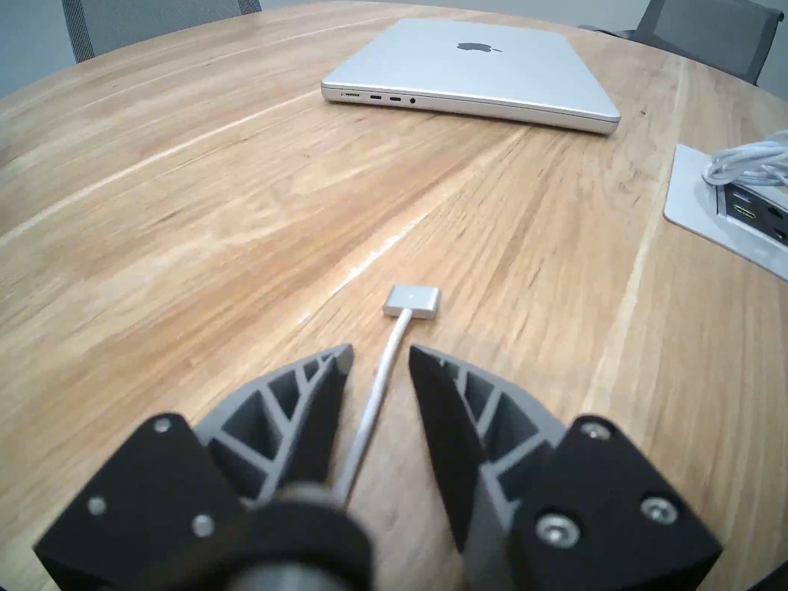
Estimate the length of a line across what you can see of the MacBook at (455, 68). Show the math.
Physical size ≈ 21.9 cm
Endpoints: (350, 56), (600, 85)
Size in pixels = √((600 - 350)² + (85 - 56)²) = 252 px
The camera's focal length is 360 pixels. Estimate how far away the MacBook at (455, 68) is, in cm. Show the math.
Depth = focal length × physical size / size in pixels = 360 × 21.9 / 252 = 31.3 cm
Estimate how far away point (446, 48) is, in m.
0.349
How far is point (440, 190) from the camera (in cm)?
19.0
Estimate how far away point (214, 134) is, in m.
0.244
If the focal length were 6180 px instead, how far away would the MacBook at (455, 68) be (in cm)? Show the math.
Depth = focal length × physical size / size in pixels = 6180 × 21.9 / 252 = 537.1 cm
